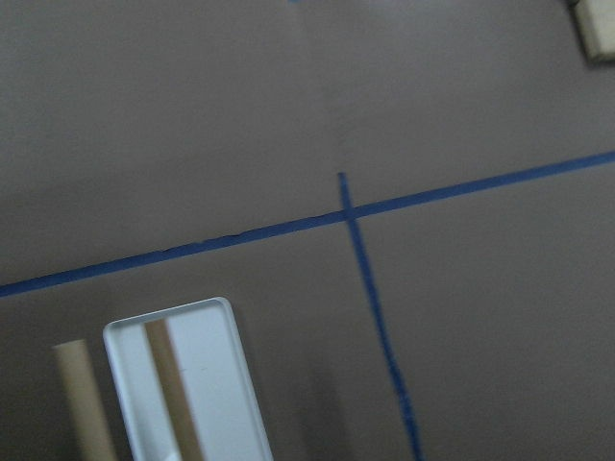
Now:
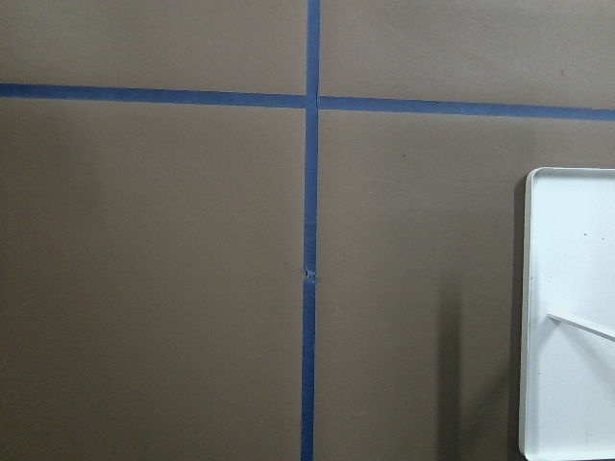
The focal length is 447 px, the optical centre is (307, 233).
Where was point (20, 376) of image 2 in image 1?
out of view
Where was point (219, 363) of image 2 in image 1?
out of view
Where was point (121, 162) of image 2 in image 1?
out of view
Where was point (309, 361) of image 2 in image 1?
out of view
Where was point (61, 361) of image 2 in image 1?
out of view
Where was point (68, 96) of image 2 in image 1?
out of view
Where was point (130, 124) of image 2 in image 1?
out of view
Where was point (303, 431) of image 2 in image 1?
out of view
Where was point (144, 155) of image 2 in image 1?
out of view
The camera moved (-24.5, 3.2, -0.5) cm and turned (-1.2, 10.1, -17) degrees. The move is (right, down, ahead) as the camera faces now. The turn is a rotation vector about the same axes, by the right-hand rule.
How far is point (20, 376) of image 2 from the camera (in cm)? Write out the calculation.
Same point in image 1: out of view, so can't triangulate
Estimated depth ≈ 32.7 cm
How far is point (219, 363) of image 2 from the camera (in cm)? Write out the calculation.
Same point in image 1: out of view, so can't triangulate
Estimated depth ≈ 34.1 cm
